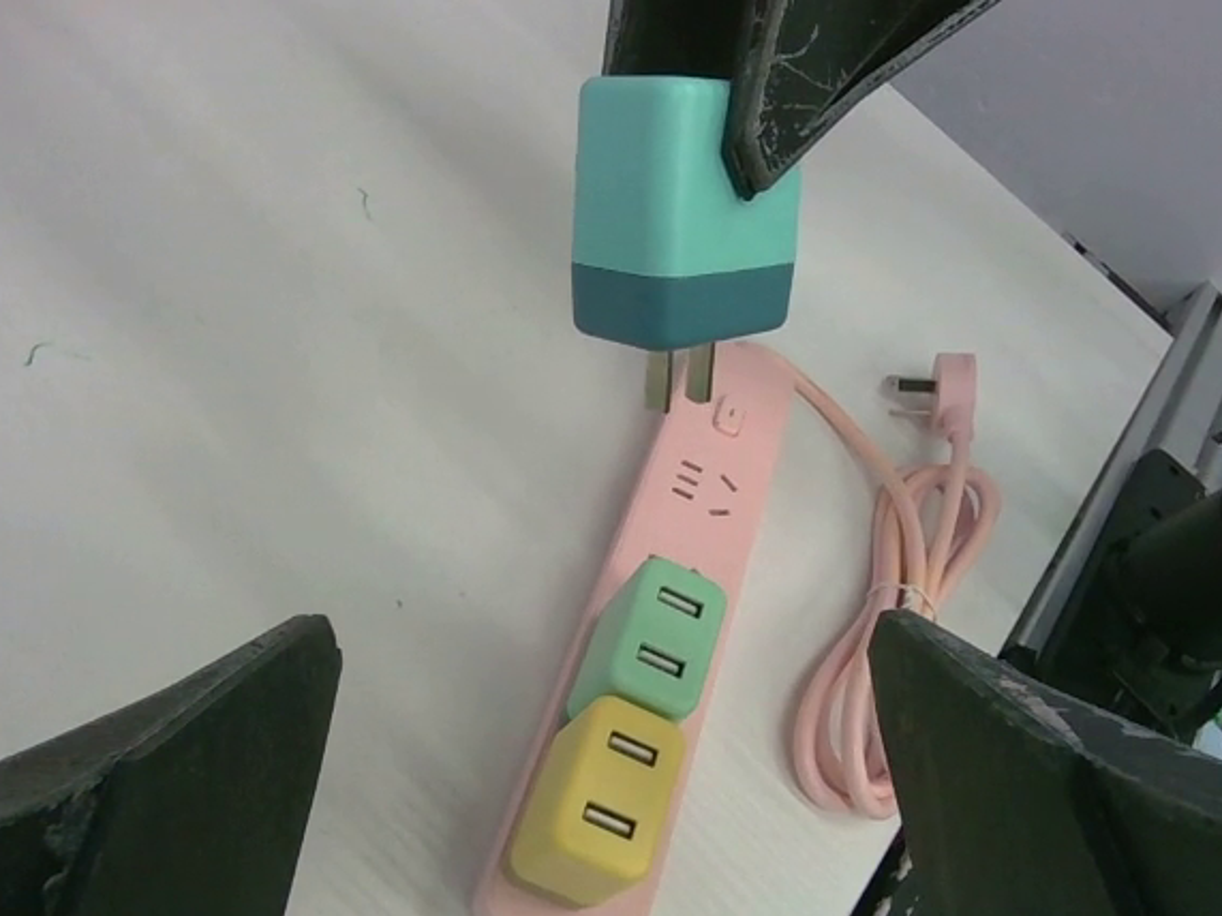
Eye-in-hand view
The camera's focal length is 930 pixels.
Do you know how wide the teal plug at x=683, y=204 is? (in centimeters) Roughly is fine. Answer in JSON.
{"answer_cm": 4}
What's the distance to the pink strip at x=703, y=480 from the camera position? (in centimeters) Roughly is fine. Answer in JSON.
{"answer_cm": 32}
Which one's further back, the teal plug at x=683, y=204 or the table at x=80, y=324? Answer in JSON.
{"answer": "table"}
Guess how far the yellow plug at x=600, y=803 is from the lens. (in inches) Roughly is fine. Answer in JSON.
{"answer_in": 8}
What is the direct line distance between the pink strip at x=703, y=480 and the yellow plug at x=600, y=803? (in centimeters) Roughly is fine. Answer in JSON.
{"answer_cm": 14}
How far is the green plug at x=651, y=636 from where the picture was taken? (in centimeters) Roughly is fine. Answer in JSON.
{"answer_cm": 23}
